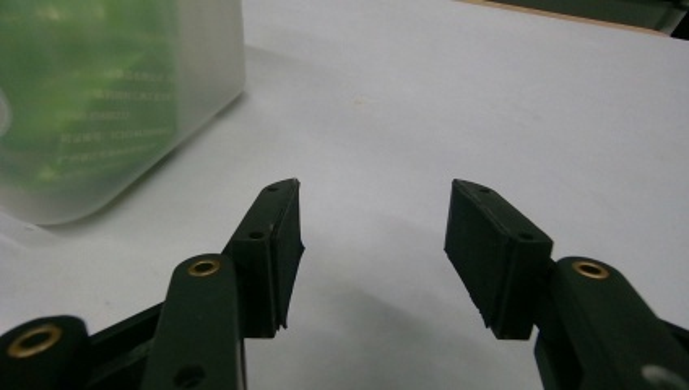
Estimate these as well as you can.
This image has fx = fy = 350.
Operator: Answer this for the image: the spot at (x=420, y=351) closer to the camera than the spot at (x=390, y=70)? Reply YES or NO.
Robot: YES.
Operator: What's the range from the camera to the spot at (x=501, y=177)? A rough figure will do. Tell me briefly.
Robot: Roughly 7 inches from the viewpoint.
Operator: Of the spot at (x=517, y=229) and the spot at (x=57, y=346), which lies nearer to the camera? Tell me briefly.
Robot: The nearer one is the spot at (x=57, y=346).
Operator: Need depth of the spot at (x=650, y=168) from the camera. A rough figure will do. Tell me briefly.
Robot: About 7 inches.
